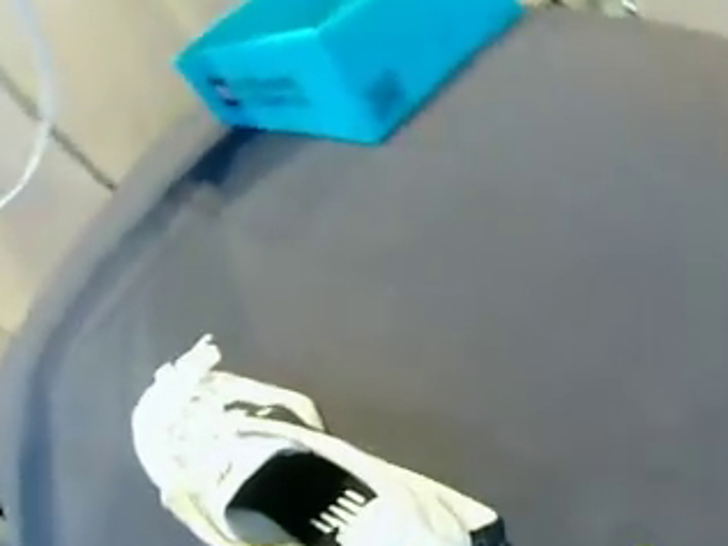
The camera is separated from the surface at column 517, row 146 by 40 centimeters.
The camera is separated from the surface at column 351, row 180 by 47 centimeters.
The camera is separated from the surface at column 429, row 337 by 32 centimeters.
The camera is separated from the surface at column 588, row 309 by 28 centimeters.
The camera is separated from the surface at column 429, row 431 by 28 centimeters.
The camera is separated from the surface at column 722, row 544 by 17 centimeters.
